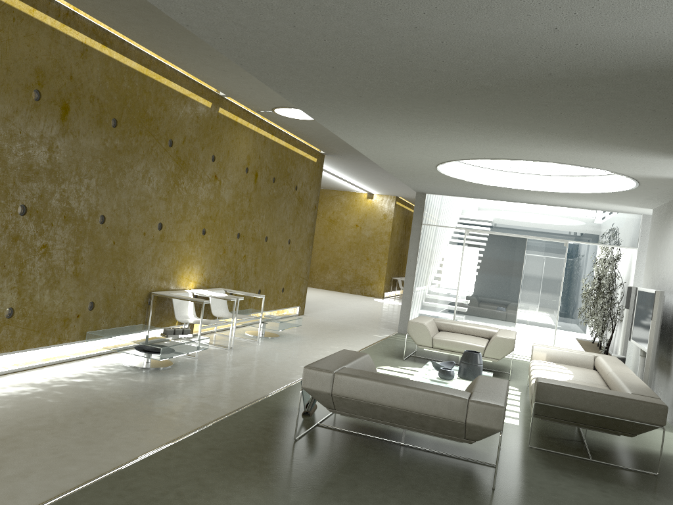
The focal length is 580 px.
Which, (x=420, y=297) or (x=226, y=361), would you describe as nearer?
(x=226, y=361)

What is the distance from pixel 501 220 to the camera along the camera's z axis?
1059 centimetres

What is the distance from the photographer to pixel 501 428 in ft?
12.9

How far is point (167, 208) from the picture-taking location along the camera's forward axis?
23.1 ft

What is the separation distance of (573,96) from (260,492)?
324cm

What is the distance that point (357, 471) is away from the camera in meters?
3.96

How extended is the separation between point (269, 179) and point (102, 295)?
4.09 metres

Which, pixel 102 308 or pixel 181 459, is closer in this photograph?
pixel 181 459

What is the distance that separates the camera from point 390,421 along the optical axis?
14.1 ft

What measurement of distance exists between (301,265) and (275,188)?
215 cm

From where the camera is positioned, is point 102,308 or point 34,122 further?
point 102,308

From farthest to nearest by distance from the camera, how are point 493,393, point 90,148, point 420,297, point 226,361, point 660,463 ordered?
point 420,297
point 226,361
point 90,148
point 660,463
point 493,393

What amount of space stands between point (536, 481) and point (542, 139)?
2.92 meters

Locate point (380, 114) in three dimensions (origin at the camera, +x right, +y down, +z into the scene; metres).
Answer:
(0.39, -1.22, 5.14)

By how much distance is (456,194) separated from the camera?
1067cm

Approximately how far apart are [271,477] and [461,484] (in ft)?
4.27

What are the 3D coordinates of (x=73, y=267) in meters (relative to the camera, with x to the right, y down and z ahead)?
(-2.58, 0.14, 5.71)

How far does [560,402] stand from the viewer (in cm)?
493

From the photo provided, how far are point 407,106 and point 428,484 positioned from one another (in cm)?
288

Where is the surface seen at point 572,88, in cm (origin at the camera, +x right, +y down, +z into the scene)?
(152, -106, 375)

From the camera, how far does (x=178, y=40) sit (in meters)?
5.75

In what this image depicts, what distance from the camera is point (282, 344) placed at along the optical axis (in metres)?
8.28

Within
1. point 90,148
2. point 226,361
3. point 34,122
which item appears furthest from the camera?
point 226,361
